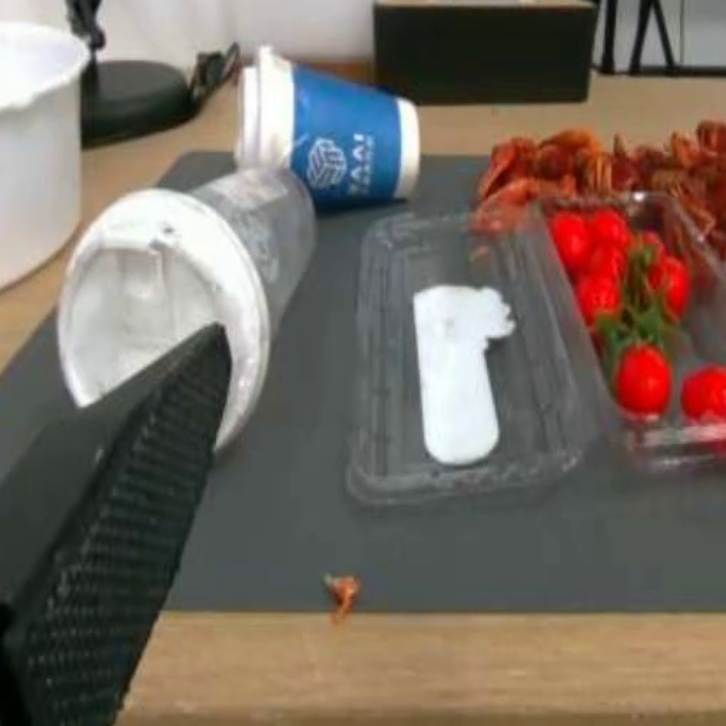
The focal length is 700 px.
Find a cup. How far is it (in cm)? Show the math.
Location: (344, 138)
Opposite edges: (239, 106), (417, 174)
Apparent size = √((417 - 239)² + (174 - 106)²) = 191 px
True size ≈ 12.9 cm
Depth = focal length · true size / apparent size = 700 · 12.9 / 191 = 47.3 cm
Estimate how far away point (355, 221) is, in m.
0.50
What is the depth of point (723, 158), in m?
0.54
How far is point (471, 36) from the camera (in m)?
0.71
